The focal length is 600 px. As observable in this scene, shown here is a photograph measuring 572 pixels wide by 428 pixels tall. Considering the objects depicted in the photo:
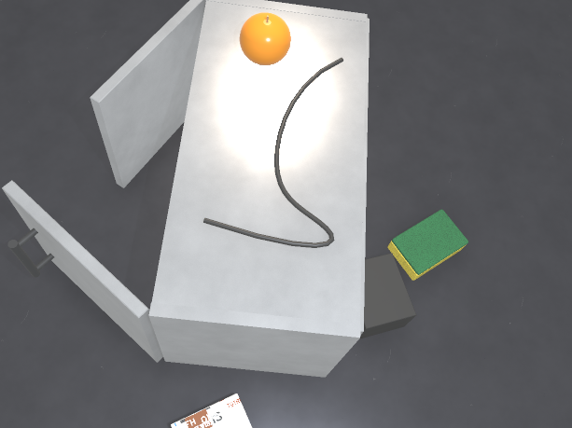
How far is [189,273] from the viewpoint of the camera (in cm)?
63.8

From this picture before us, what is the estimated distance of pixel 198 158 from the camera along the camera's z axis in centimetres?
70.0

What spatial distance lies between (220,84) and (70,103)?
0.353 m

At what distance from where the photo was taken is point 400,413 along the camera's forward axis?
2.682 feet

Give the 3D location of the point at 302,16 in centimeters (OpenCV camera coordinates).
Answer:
(2.3, -26.8, 81.2)

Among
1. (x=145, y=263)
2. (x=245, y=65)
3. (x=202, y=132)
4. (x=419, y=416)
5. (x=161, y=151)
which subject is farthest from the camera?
(x=161, y=151)

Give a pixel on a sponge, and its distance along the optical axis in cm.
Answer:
(427, 244), 89.8 cm

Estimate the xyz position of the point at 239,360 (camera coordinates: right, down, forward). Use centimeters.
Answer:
(-6.0, 18.9, 77.2)

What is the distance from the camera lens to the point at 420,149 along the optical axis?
100.9 centimetres

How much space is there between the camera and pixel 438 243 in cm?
90.0

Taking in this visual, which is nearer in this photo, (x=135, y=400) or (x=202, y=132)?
(x=202, y=132)

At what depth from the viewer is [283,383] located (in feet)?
2.684

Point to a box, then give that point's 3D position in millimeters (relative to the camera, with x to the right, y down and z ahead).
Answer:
[384, 296], at (136, 114, 822)

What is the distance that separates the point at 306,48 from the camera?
2.589 ft

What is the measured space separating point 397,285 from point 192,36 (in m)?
0.450

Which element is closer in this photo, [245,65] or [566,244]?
[245,65]

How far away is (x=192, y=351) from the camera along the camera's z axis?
29.29 inches

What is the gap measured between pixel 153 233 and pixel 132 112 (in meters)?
0.188

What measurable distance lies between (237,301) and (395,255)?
0.357m
